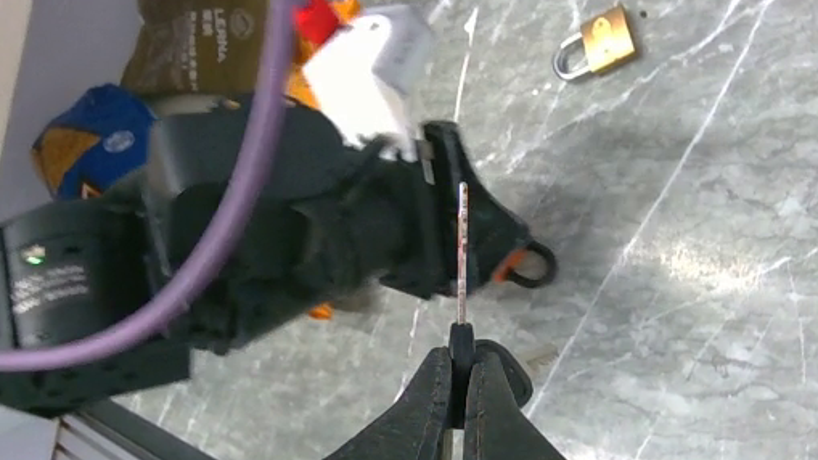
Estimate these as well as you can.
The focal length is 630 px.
Q: Splitting the photo down the middle, which half would be wrong to throw away if the brass padlock at pixel (x=606, y=37) is needed, left or right?
A: right
Q: Reading the photo left to right like a line of English text, do you come to the brass padlock at pixel (x=606, y=37) before or after the photo's centre?
A: after
